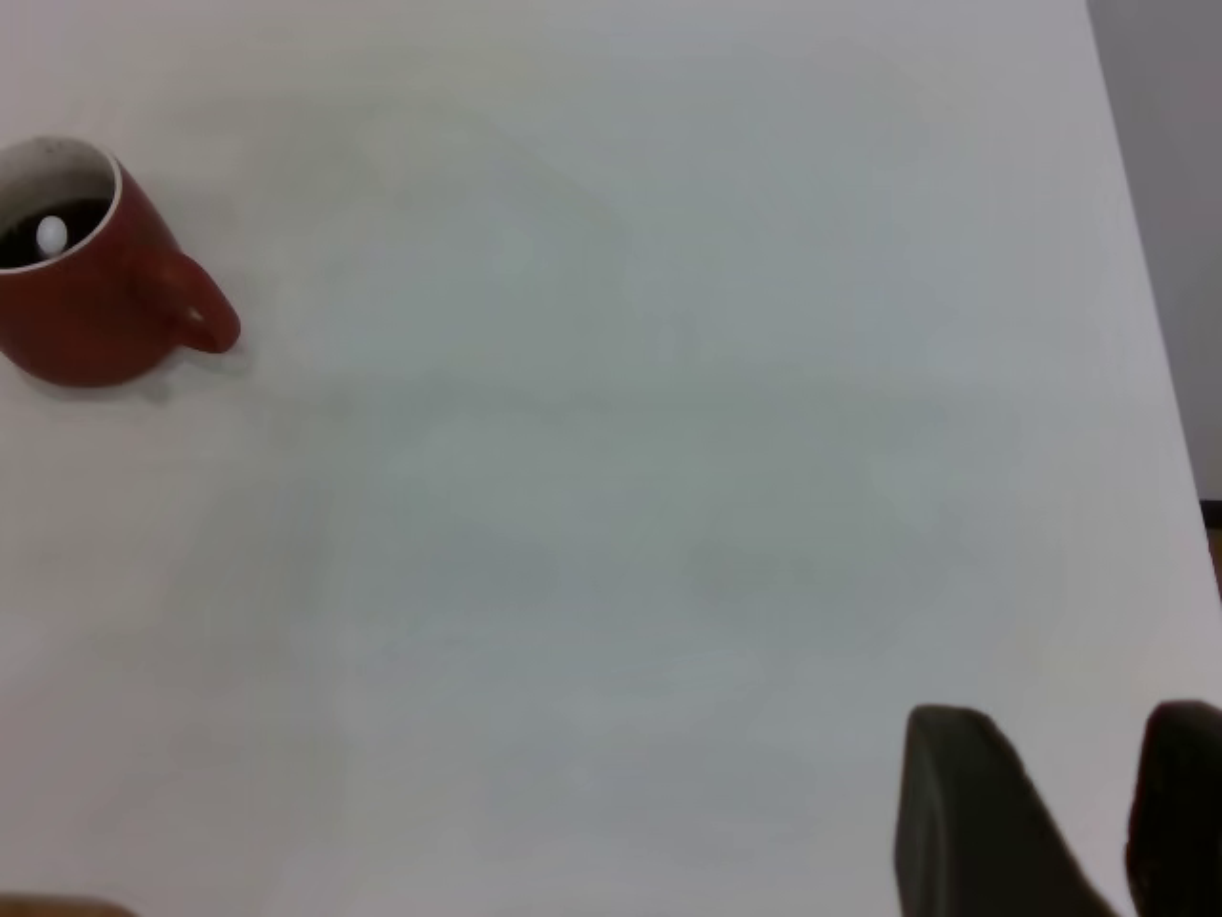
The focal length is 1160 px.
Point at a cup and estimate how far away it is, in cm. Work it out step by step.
Position in the image: (96, 316)
Edges: (120, 163), (120, 383)
Size in the image = 383 - 163 = 220 px
True size ≈ 10.6 cm
Depth = focal length * true size / size in the image = 1160 * 10.6 / 220 = 55.9 cm
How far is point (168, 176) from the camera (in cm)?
61.3
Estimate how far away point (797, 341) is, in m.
0.573
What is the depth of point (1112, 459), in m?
0.545
